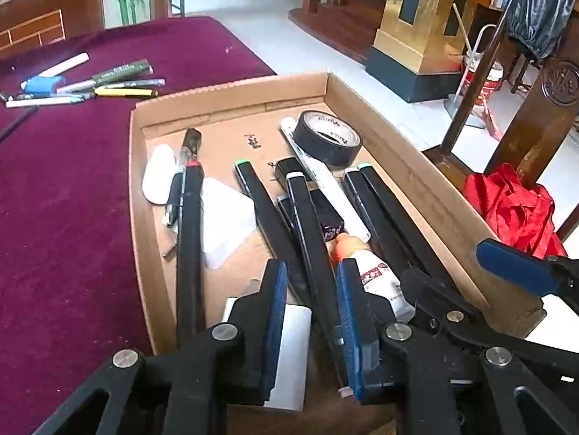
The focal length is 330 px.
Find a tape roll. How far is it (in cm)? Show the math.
Pixel: (310, 130)
Edge pixels: (298, 122), (356, 155)
Size in the image = √((356 − 298)² + (155 − 122)²) = 67 px
Real size ≈ 5.5 cm
Distance = focal length × real size ÷ size in the image = 330 × 5.5 ÷ 67 = 27.1 cm
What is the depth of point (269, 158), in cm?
28.3
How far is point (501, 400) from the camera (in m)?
0.050
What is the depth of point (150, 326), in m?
0.138
